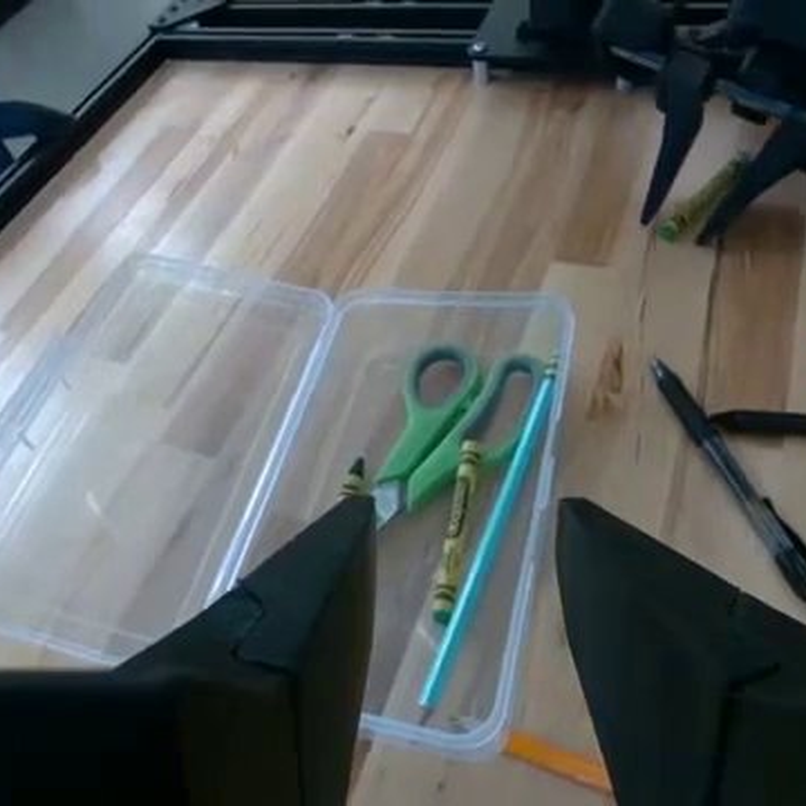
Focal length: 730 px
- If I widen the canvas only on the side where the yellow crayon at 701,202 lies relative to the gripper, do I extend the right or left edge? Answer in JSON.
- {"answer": "right"}
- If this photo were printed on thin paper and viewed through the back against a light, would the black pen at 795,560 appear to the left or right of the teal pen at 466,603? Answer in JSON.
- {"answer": "left"}
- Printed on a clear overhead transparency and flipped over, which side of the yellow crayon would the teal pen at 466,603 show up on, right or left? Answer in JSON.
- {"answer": "right"}
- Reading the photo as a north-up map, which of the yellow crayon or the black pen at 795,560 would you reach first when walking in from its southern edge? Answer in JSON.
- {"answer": "the black pen"}
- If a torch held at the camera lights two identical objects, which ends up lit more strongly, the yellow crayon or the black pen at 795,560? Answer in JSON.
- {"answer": "the black pen"}
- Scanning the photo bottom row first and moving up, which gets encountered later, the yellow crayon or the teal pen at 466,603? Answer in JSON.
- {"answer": "the yellow crayon"}
